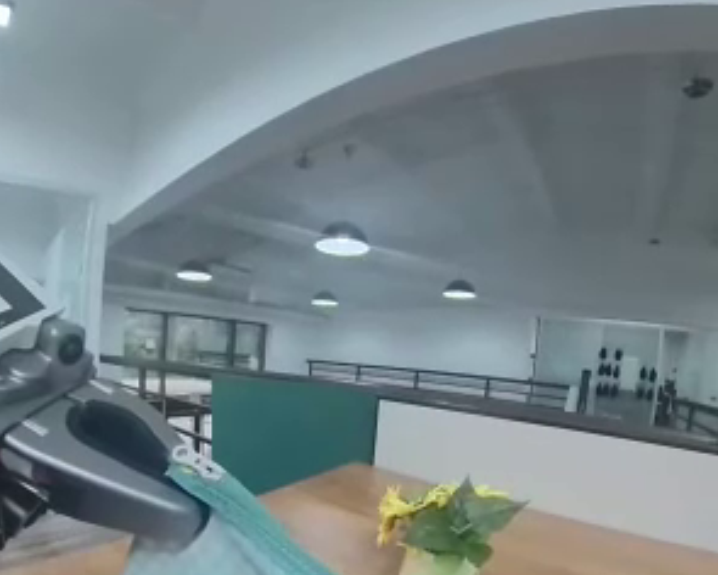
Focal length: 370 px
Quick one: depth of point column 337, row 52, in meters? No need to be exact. 1.52 m
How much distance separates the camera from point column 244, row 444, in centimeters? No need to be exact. 113 cm
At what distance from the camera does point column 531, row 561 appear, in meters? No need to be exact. 0.50 m
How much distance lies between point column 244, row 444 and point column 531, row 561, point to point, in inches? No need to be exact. 38 in
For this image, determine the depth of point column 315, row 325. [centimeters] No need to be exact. 531 cm
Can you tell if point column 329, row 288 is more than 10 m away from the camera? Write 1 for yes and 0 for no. 0
